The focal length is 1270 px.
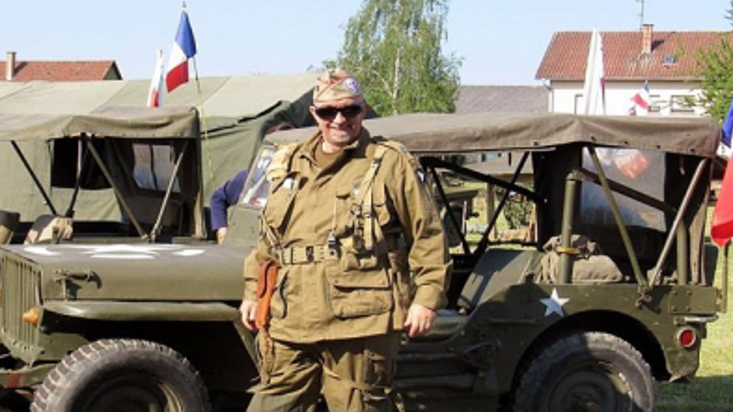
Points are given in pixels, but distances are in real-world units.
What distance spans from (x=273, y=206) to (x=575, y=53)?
2415 inches

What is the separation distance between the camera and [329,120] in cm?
489

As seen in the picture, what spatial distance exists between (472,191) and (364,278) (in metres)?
3.71

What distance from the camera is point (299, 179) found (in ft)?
16.3

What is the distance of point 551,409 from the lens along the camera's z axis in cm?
603

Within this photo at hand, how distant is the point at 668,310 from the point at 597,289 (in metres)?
0.41

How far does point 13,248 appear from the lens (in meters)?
5.82

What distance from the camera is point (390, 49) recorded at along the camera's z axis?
42613 millimetres

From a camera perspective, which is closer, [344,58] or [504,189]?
[504,189]

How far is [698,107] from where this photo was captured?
40.1 m

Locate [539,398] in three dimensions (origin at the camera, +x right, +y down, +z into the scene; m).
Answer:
(0.81, 0.90, 5.98)

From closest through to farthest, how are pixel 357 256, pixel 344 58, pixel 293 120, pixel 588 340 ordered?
pixel 357 256
pixel 588 340
pixel 293 120
pixel 344 58

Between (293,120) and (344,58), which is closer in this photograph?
(293,120)

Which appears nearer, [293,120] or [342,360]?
[342,360]

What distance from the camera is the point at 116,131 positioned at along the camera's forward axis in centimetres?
823

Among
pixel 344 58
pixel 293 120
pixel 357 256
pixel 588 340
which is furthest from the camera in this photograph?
pixel 344 58

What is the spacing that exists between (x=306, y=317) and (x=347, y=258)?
0.90 feet

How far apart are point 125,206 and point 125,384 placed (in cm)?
346

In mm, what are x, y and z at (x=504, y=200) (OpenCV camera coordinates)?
(753, -30, 7008)

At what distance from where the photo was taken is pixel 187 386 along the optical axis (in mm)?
5264

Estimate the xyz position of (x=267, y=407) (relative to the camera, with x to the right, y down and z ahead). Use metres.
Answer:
(-0.38, 0.79, 4.93)

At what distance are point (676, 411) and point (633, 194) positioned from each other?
2.00 m

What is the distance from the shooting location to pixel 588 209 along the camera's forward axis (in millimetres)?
6566
